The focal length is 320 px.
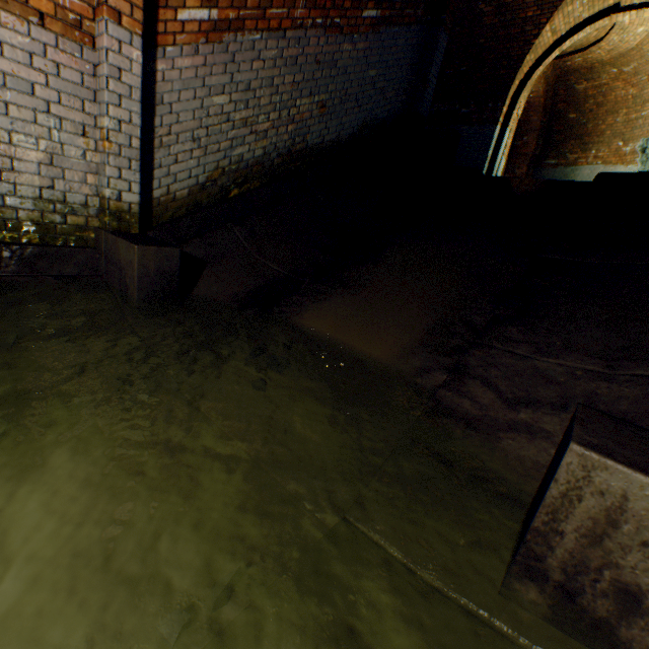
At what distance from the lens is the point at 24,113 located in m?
2.44

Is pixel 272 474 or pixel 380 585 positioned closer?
pixel 380 585

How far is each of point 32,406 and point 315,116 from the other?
4.49 m

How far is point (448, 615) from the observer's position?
1079mm

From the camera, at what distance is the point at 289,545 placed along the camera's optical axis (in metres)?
1.38

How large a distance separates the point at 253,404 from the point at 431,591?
54.0 inches

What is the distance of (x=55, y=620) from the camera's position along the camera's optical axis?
3.33 ft

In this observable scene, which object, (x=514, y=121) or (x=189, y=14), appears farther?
(x=514, y=121)

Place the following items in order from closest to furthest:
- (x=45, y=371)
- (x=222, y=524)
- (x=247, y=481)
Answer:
(x=222, y=524) < (x=247, y=481) < (x=45, y=371)

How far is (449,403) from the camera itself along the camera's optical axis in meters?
1.81

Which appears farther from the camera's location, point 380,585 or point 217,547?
point 217,547

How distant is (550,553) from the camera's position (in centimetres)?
89

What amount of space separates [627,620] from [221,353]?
2.44 metres

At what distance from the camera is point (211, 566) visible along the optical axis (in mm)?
1248

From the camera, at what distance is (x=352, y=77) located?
4.70 m

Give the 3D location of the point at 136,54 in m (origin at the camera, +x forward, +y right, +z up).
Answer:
(2.63, -1.53, 2.19)

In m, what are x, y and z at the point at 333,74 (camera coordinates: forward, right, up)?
(4.42, 0.12, 3.41)

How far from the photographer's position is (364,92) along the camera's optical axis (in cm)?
498

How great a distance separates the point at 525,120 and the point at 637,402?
14.4 m

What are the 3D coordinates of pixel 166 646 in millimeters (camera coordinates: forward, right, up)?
(1004, -488, -996)

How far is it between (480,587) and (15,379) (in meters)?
2.54

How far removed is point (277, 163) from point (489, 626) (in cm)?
458

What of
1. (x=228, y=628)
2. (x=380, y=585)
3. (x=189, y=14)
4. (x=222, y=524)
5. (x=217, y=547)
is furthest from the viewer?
(x=189, y=14)
